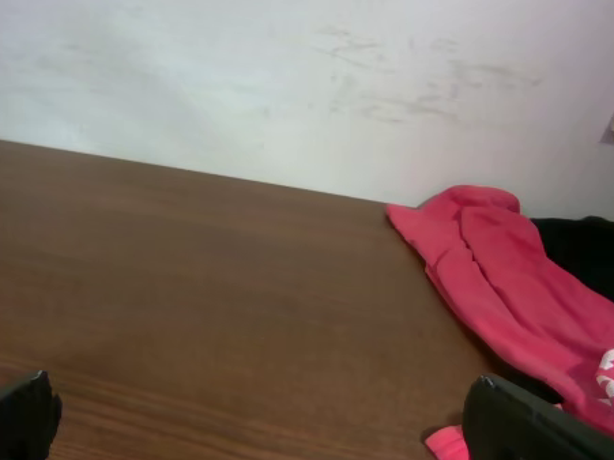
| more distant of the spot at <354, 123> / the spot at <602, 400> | the spot at <354, 123> |
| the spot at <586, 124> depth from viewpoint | 56.9 centimeters |
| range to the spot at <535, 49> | 53.2 centimeters |
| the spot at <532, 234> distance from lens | 53.8 centimeters |
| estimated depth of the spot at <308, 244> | 49.4 centimeters |
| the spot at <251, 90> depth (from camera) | 56.8 centimeters |
